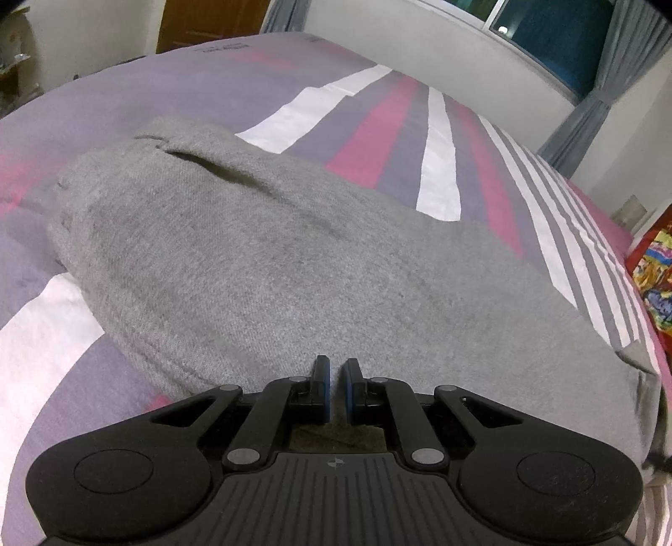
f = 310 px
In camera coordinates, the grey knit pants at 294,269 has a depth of 0.18 m.
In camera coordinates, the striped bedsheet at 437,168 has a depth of 0.39 m.
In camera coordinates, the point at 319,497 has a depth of 0.05 m.
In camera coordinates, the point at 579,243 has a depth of 0.50 m.
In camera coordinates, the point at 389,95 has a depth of 0.58 m.
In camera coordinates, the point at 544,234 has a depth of 0.42 m.
